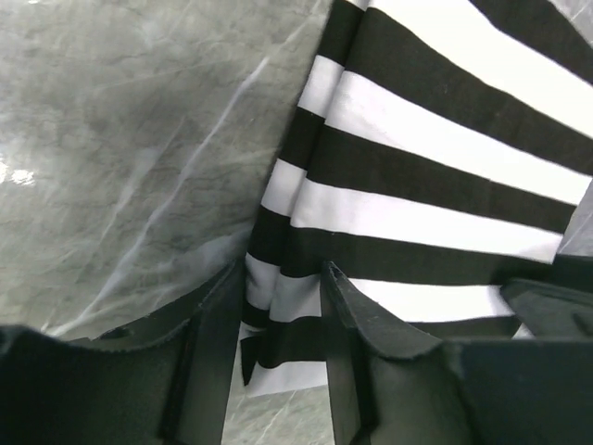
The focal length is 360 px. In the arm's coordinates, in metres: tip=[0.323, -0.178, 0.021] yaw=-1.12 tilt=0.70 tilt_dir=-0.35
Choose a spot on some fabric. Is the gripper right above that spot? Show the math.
Fabric: at (433, 169)
Going straight down, the gripper lands at: (280, 267)
Gap right in the image ~ 0.068 m
Gap up in the image ~ 0.036 m
Image right, in the arm's axes = (cos(yaw), sin(yaw)) = (cos(-1.12), sin(-1.12)) = (0.436, -0.900)
Image up, in the arm's axes = (-sin(yaw), cos(yaw)) = (0.900, 0.436)
Move = gap right * image right + gap up * image up = 0.068 * (0.436, -0.900) + 0.036 * (0.900, 0.436) = (0.062, -0.046) m
Target = tip + move = (0.323, -0.178) + (0.062, -0.046) = (0.385, -0.224) m
Length of the move = sqrt(0.062**2 + (-0.046)**2) = 0.077 m
Lined up (within 0.02 m)? 0.077 >= 0.02, so no
